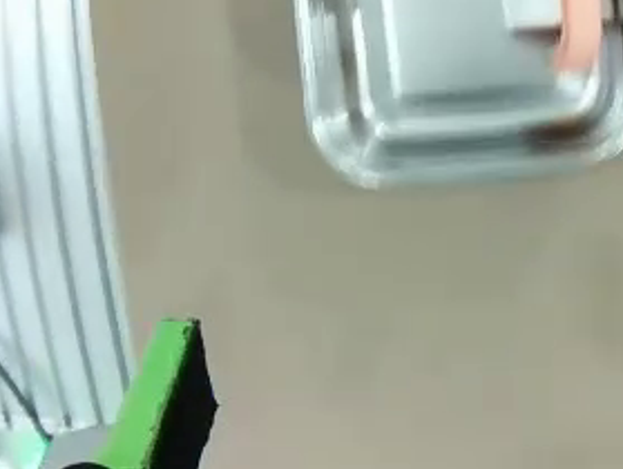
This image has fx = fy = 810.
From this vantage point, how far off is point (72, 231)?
22.4 inches
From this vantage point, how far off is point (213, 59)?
14.3 inches
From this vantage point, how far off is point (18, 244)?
22.9 inches
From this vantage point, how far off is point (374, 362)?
14.9 inches
